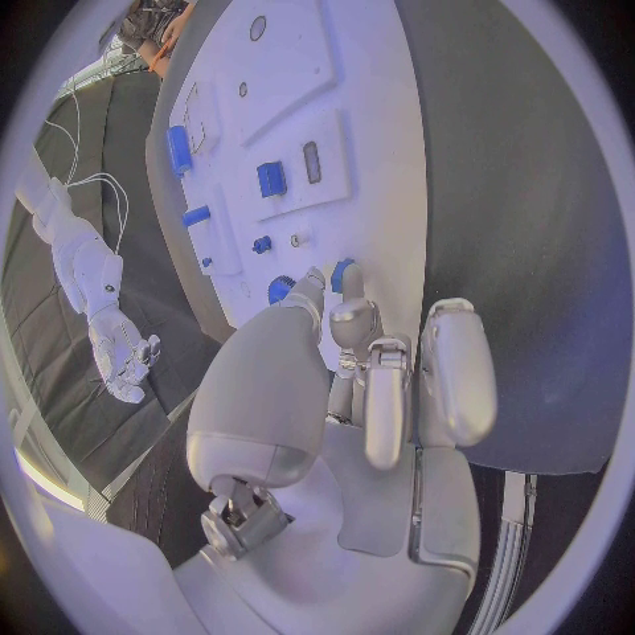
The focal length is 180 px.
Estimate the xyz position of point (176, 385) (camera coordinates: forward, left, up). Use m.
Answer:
(1.027, 1.039, -0.387)

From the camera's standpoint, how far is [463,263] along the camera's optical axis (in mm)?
98

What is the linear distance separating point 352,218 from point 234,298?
0.865 ft

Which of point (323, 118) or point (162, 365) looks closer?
point (323, 118)

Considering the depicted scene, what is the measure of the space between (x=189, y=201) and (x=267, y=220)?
222mm

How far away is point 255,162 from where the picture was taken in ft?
0.473

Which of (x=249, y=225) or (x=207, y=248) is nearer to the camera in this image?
(x=249, y=225)

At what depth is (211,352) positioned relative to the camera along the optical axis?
3.904 ft

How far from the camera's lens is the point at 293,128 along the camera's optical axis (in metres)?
0.113

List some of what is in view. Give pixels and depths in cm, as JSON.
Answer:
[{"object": "white task board", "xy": [384, 173], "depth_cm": 9.9}]

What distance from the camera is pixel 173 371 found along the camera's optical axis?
992mm

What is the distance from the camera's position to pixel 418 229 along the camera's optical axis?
0.338ft

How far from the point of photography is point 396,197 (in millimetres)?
102

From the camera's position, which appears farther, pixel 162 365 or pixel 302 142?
pixel 162 365

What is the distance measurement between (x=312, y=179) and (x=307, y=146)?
0.069ft

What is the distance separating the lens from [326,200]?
12.5 cm

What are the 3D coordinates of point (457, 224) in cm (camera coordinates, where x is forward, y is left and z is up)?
(9.0, -8.7, 4.8)
